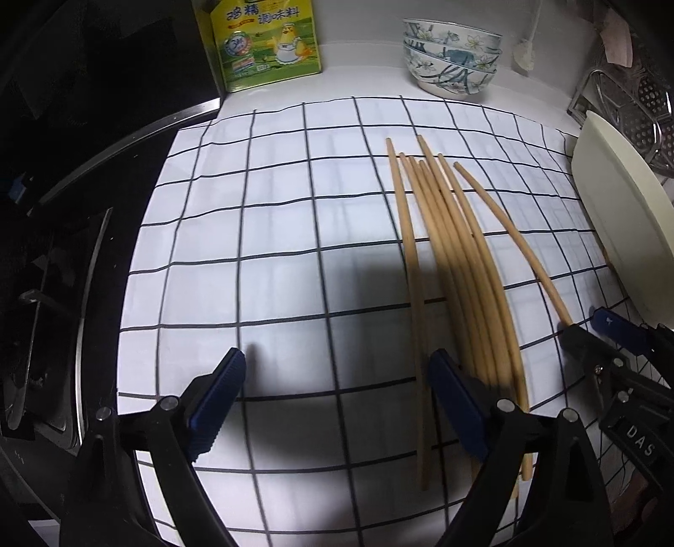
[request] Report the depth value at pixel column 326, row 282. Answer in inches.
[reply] 5.5 in.
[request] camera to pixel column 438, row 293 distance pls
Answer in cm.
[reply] Roughly 13.6 cm.
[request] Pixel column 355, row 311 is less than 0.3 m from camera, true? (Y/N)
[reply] Y
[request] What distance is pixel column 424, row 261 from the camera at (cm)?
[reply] Maybe 14.4 cm.
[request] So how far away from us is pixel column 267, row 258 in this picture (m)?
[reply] About 0.144 m from the camera.
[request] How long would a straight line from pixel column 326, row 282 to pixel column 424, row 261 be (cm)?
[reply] 5.8 cm or so.
